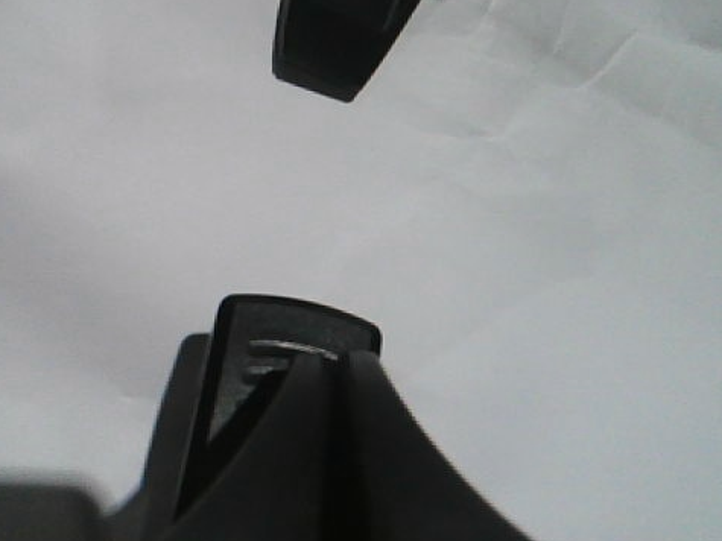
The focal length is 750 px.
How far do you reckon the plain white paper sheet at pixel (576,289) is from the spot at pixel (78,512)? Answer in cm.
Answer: around 13.9 centimetres
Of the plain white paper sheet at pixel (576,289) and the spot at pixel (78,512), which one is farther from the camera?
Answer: the plain white paper sheet at pixel (576,289)
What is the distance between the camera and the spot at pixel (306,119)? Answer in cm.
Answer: around 20.9 centimetres
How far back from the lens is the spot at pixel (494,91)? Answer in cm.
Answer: around 23.2 centimetres
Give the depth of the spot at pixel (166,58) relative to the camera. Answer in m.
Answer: around 0.202 metres
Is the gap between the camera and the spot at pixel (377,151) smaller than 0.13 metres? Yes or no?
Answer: no
